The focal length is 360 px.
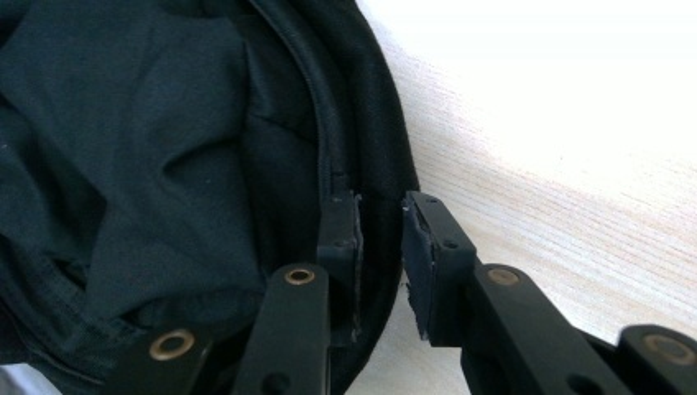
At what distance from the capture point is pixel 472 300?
73 mm

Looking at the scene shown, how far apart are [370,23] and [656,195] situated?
13.6cm

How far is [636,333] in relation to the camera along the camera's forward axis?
0.193 feet

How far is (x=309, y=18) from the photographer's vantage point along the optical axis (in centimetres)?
12.7

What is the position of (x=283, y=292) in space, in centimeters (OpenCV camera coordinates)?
(-1.2, 1.8, 6.8)

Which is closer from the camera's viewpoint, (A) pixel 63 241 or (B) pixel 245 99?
(B) pixel 245 99

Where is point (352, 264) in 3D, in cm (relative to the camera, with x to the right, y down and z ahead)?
(0.1, 1.5, 7.9)

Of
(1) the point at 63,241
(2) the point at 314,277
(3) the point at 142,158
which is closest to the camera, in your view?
(2) the point at 314,277

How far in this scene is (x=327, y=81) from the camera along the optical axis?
11.7 cm

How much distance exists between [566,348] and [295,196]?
94 mm

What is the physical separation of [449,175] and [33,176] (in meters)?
0.173

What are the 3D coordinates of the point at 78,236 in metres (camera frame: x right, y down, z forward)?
(-0.123, 0.018, 0.162)

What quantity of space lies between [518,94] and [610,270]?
0.265ft

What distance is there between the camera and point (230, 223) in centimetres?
11.1

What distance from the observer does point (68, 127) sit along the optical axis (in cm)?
13.9

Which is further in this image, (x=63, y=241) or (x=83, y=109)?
(x=63, y=241)

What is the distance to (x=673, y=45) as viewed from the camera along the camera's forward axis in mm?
134

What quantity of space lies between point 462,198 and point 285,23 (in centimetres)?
9.9

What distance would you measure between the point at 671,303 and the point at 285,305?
15.9cm

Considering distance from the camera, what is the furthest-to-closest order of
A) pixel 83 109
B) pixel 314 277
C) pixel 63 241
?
pixel 63 241 → pixel 83 109 → pixel 314 277

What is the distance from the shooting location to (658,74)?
13.6cm

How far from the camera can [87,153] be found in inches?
5.30
